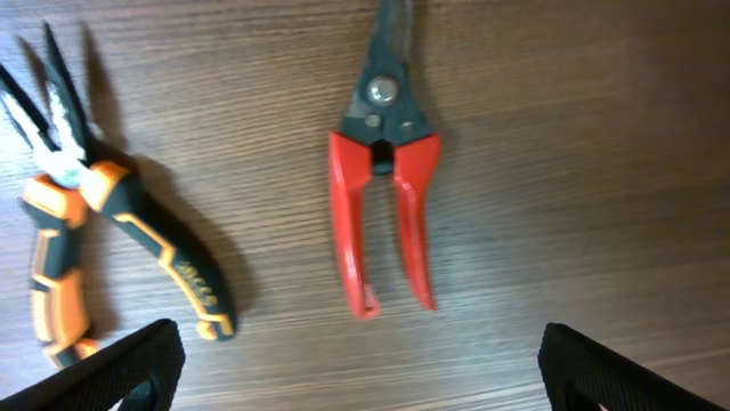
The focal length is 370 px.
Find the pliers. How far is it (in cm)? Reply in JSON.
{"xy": [383, 143], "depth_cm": 17.0}
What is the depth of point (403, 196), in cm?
17.4
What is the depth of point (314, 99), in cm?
17.2
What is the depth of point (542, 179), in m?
0.193
